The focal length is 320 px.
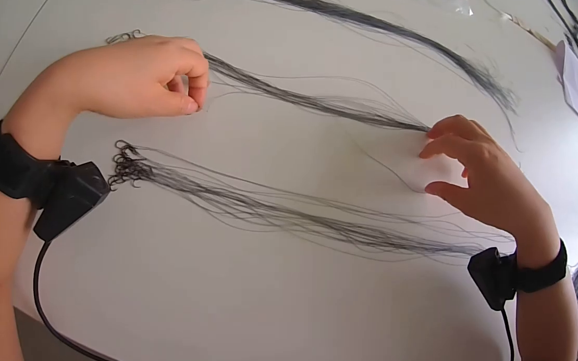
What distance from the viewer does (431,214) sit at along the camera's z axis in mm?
308

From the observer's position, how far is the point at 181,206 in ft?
0.85

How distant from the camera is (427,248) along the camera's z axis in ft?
0.98

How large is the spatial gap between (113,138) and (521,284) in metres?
0.41

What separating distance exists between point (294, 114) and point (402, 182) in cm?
12.8

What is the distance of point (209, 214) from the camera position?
0.26 m

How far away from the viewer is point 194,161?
0.27 m

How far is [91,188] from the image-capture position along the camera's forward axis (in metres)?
0.18

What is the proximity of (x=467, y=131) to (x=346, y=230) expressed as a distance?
0.15m

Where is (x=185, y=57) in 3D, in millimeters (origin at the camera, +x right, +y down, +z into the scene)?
(-75, -89, 212)

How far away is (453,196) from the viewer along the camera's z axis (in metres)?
0.28

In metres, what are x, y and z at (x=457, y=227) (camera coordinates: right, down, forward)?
(0.185, 0.056, 0.312)

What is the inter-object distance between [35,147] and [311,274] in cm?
23.7

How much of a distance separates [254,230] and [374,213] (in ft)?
0.37

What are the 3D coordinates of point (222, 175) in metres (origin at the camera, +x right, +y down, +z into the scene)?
(-0.058, -0.004, 0.273)

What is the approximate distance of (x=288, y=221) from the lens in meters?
0.28

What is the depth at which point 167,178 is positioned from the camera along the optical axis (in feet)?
0.86
